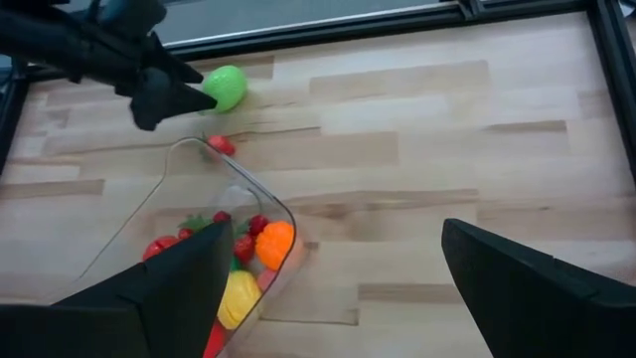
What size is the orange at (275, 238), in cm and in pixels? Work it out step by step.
Real size ≈ 5.0 cm
Endpoints: (262, 262), (285, 222)
Apparent size = √((285 − 262)² + (262 − 222)²) = 46 px
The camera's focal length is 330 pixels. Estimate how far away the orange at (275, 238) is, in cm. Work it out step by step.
Distance = focal length × real size / apparent size = 330 × 5.0 / 46 = 35.9 cm
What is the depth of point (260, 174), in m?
0.416
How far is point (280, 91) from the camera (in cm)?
44.5
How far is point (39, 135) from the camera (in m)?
0.522
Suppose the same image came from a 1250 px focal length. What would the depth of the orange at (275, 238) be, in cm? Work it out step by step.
Distance = focal length × real size / apparent size = 1250 × 5.0 / 46 = 135.9 cm
